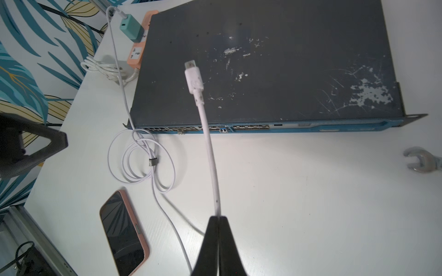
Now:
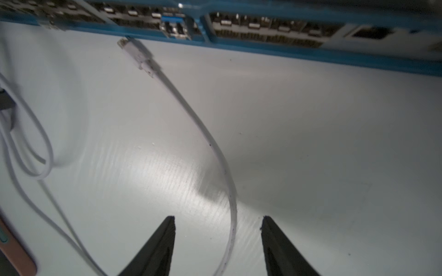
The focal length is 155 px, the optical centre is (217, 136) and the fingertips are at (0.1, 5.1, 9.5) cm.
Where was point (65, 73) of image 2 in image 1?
[179, 148]
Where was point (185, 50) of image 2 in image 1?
[226, 135]
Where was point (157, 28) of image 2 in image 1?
[216, 130]
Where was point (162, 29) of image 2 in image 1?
[219, 130]
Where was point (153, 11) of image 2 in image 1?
[216, 126]
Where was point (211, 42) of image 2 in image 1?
[234, 131]
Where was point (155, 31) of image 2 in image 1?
[216, 130]
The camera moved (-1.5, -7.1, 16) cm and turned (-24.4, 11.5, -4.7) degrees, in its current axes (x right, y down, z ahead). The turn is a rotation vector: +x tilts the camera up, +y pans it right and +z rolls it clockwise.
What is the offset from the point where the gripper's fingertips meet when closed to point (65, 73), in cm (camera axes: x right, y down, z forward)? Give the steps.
Same point in image 1: (179, 148)
Lens distortion: small
Corrected for the turn = (179, 148) rotated by (24.4, -11.5, 4.7) degrees = (141, 73)
Shift in x = 141 - 65 = 76 px
Pixels from centre = 141 - 217 = -76 px
Depth = (focal length * move right - pixels from centre * move ahead) / shift = (155 * (-1.5) - (-76) * 16) / 76 = (-232.5 - (-1216)) / 76 = 983.5 / 76 = 12.9 cm
Right of the camera: about -12.7 cm
Down from the camera: about -4.9 cm
Offset = (right, down, depth) - fingertips = (-12.7, -4.9, 12.9) - (0.1, 5.1, 9.5) = (-12.8, -10.0, 3.4) cm
Would the fingertips close on that exact spot? no
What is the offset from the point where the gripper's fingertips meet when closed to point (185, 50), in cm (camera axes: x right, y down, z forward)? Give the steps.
Same point in image 1: (226, 135)
Lens distortion: small, but non-square pixels can throw off triangulation
Estimated depth: about 10.8 cm
Right of the camera: about -2.2 cm
Down from the camera: about -5.6 cm
Offset = (right, down, depth) - fingertips = (-2.2, -5.6, 10.8) - (0.1, 5.1, 9.5) = (-2.3, -10.7, 1.3) cm
Would the fingertips close on that exact spot? no
